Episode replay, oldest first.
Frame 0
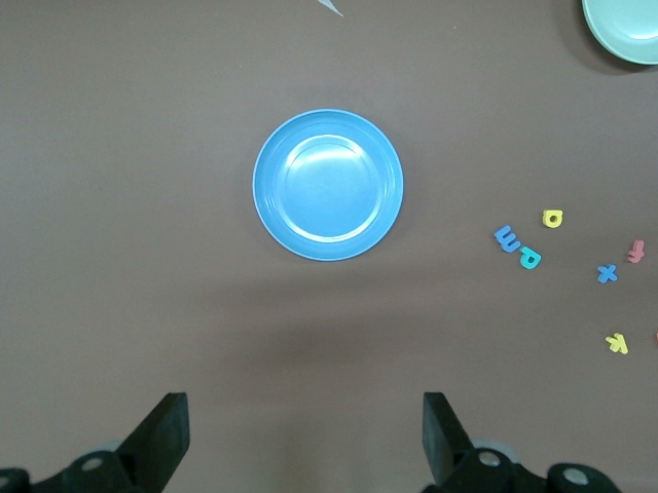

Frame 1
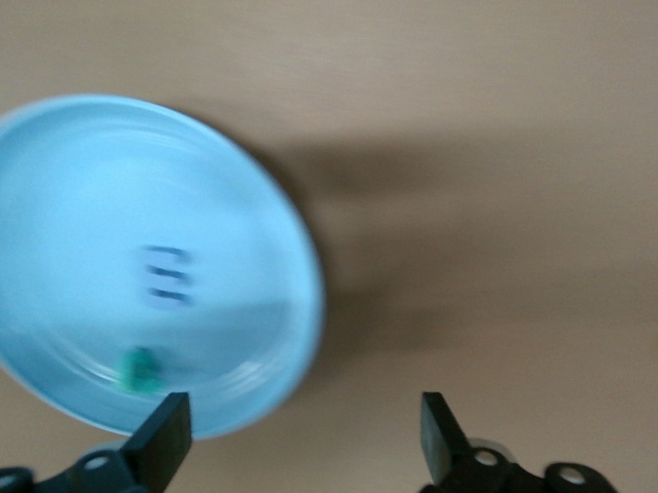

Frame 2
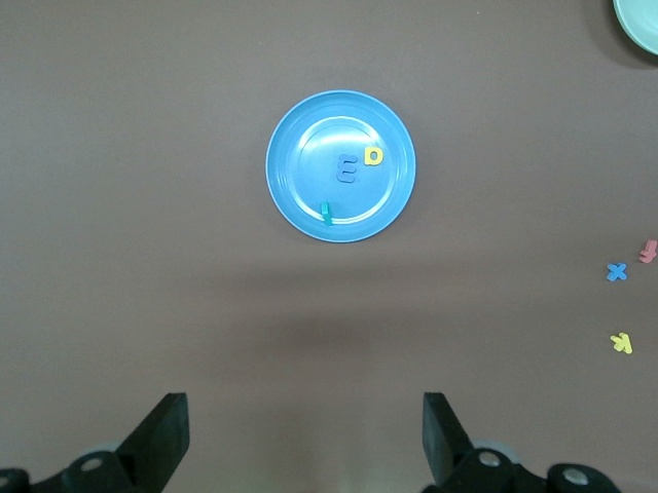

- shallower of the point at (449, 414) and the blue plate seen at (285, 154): The point at (449, 414)
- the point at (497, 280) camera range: 58 cm
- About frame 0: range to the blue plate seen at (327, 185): 54 cm
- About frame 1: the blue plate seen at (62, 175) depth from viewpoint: 20 cm
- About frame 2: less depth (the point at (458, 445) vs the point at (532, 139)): The point at (458, 445)
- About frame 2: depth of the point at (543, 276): 58 cm
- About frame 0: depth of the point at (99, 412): 59 cm
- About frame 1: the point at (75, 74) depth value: 20 cm
